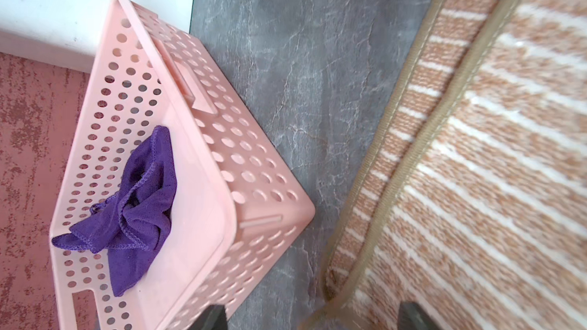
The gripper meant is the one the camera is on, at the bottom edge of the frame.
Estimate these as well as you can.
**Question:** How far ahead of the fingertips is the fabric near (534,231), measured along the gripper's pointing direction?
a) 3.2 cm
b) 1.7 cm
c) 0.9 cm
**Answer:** a) 3.2 cm

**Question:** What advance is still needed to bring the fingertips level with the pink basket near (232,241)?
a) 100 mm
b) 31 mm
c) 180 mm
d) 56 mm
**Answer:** b) 31 mm

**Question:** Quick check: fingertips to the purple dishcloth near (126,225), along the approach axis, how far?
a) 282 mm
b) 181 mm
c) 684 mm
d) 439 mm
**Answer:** b) 181 mm

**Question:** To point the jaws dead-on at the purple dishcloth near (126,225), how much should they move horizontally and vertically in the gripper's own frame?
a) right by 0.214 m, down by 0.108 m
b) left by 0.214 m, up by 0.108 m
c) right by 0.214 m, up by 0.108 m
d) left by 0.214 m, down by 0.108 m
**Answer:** d) left by 0.214 m, down by 0.108 m

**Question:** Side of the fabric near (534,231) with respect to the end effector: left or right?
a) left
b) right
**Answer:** b) right

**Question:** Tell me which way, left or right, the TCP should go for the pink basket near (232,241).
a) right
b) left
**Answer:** b) left

